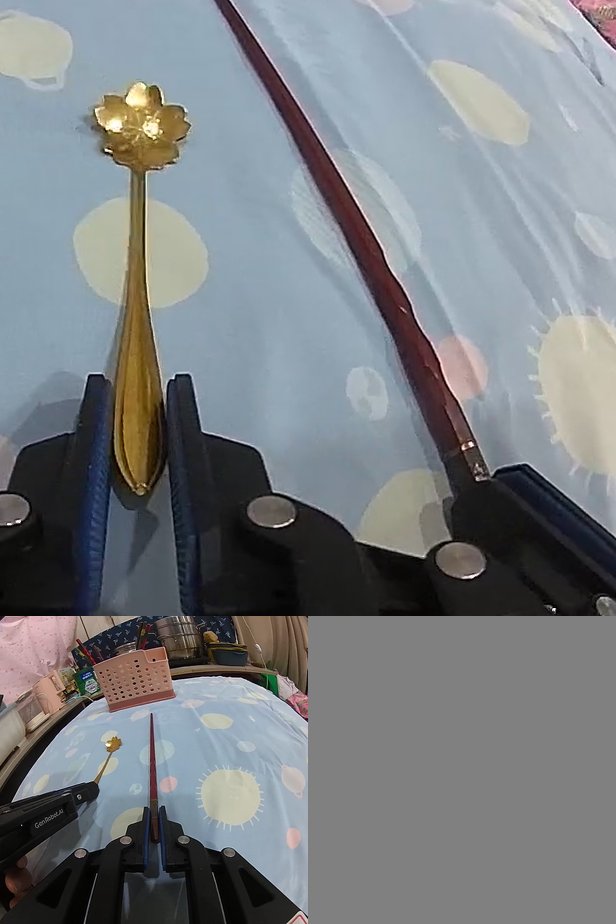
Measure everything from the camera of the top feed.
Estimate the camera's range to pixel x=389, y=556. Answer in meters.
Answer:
0.084 meters.
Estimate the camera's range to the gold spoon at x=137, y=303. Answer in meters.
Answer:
0.143 meters.
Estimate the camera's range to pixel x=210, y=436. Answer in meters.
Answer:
0.103 meters.
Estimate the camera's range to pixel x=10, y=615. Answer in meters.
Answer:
0.063 meters.
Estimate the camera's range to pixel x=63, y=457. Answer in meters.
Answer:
0.092 meters.
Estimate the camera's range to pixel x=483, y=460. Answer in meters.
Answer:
0.160 meters.
